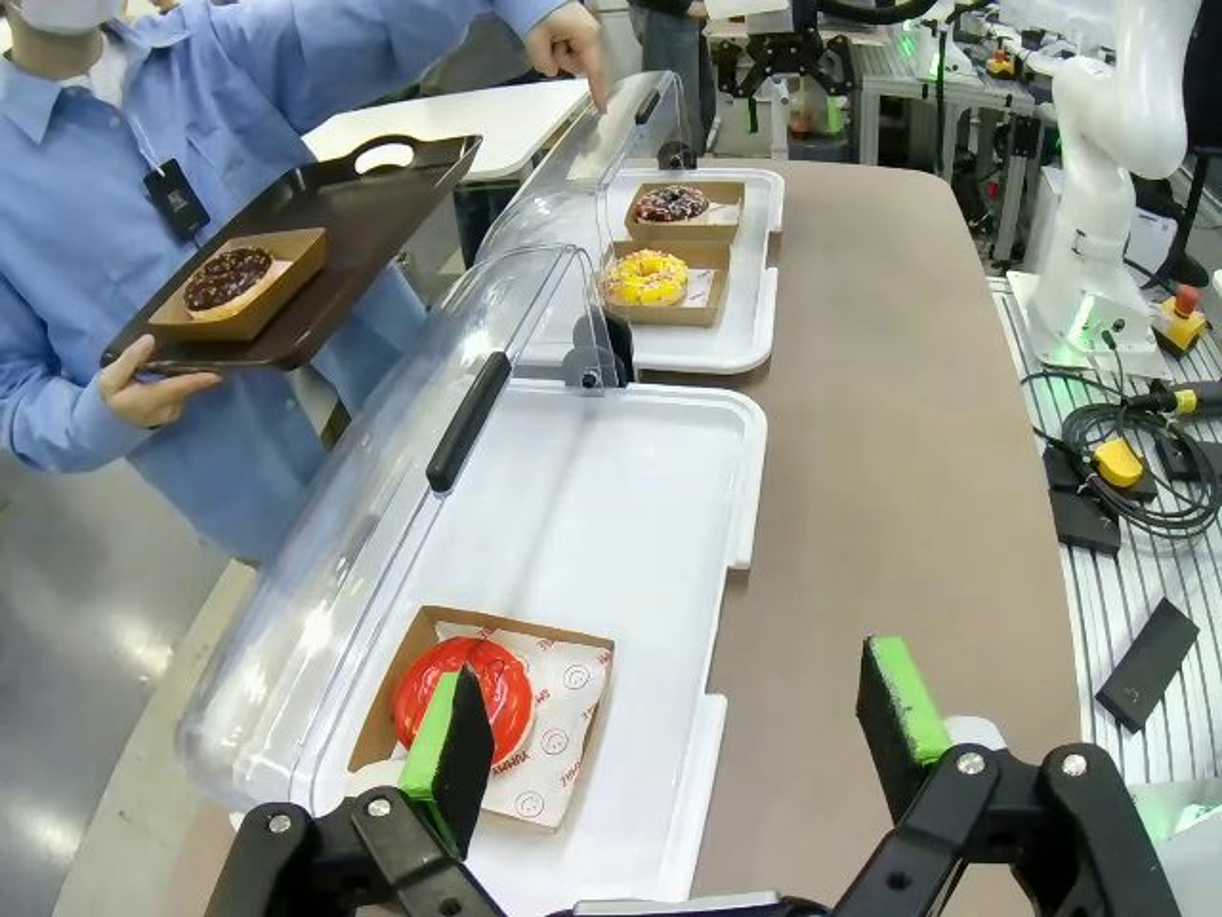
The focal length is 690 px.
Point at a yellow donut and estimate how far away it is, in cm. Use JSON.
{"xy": [646, 277], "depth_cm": 72.2}
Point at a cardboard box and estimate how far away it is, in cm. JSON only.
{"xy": [722, 191], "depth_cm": 87.3}
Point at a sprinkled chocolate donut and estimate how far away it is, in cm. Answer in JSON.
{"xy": [676, 201], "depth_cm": 82.8}
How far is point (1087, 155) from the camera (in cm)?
68.0
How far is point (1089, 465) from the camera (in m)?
0.664
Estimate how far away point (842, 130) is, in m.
2.234
